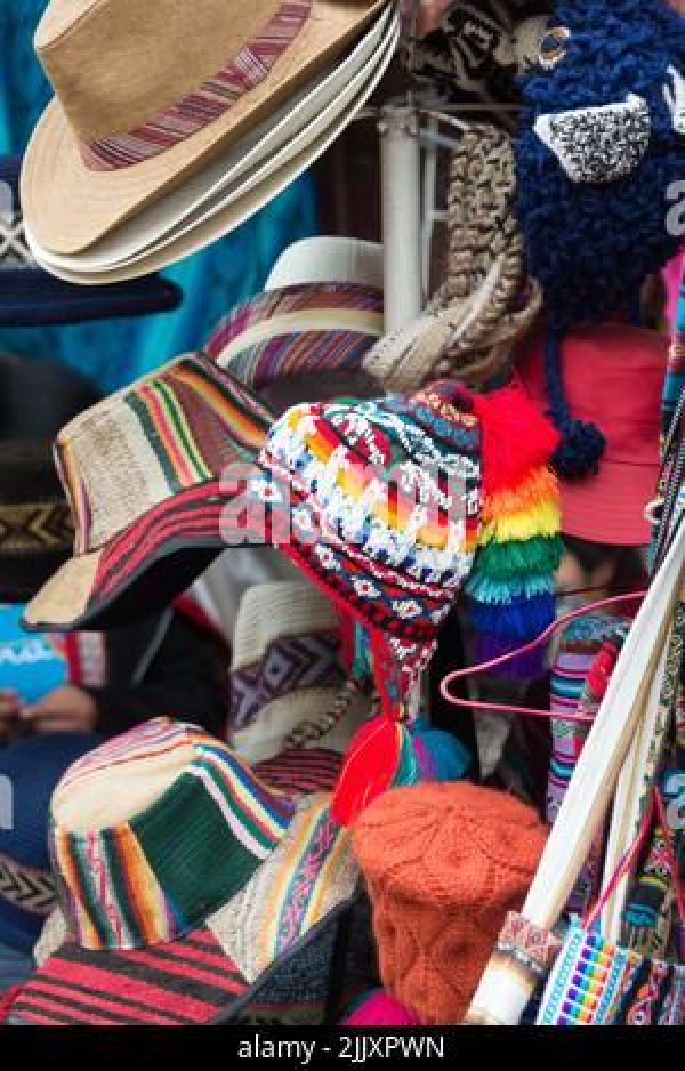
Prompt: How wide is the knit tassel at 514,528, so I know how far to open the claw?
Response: 0.06 m

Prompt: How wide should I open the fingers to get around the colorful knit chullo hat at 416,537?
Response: 0.21 m

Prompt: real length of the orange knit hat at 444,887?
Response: 0.18 m

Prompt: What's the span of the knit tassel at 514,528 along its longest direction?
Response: 0.23 m

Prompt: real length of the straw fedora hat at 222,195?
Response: 0.35 m

